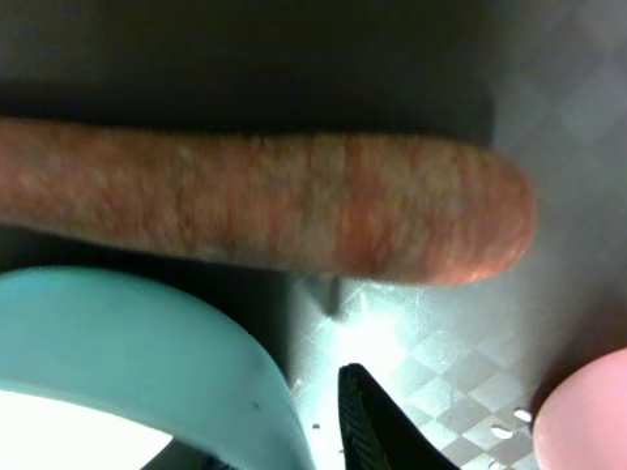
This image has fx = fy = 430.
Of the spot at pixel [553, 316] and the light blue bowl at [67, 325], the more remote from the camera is the spot at pixel [553, 316].
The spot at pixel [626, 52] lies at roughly 81 millimeters from the camera.
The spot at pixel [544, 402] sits 123 millimeters from the camera.
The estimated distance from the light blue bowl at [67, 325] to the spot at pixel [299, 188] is 45 millimeters.
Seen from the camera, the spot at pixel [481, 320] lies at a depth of 108 millimeters.
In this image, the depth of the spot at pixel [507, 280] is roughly 103 millimeters.
